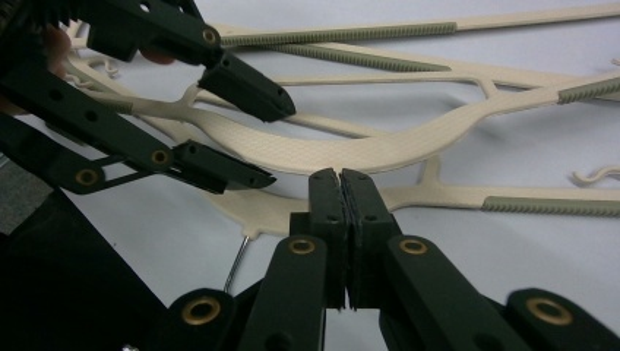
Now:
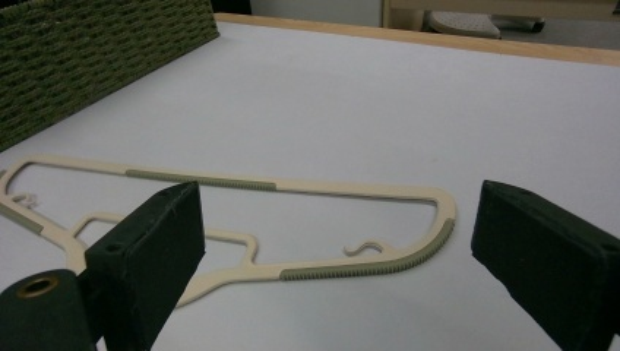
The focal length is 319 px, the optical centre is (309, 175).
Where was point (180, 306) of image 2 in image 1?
hidden
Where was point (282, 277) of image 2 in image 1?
[487, 206]
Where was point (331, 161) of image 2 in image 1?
[526, 38]
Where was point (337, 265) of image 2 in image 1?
[568, 199]
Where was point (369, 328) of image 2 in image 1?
out of view
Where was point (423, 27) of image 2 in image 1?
out of view
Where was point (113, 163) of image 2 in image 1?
hidden
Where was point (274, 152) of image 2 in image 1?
[433, 19]
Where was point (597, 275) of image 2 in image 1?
on the gripper
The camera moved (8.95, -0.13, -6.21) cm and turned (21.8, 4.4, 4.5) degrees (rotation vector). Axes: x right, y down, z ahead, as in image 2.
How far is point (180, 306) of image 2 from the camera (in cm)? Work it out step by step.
Same point in image 1: hidden, so can't triangulate
Estimated depth ≈ 19.2 cm
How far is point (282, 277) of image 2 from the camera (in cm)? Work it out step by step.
Same point in image 1: (487, 206)
Lens distortion: small
Without the rotation = (487, 206) rotated by (-21.8, -4.4, -4.5) degrees = (480, 321)
Parallax in x = 480 - 282 = 198 px
Pixels from centre = 480 - 309 = 171 px
Depth = (focal length × move right - pixels from centre × move ahead) / parallax = (319 × 8.95 - 171 × (-6.21)) / 198 = (2855.05 - (-1061.91)) / 198 = 3916.96 / 198 = 19.8 cm
